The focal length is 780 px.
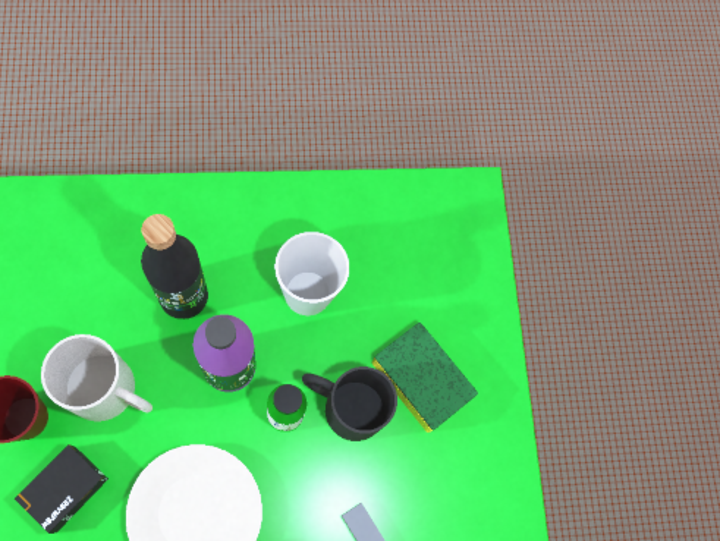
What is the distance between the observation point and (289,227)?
38.87 inches

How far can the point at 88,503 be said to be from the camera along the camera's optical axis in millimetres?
860

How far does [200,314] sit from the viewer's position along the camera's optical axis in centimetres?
94.0

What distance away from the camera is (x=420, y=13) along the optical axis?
2234mm

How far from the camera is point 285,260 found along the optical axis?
2.934 feet

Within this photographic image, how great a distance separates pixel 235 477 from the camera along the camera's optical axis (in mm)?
874

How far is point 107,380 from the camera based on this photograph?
900mm

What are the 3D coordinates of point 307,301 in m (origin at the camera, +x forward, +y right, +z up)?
(0.850, -0.059, -0.034)

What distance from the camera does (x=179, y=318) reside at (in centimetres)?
93.4

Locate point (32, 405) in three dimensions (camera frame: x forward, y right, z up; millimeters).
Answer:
(882, -378, -156)

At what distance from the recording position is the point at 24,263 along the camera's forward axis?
0.935m
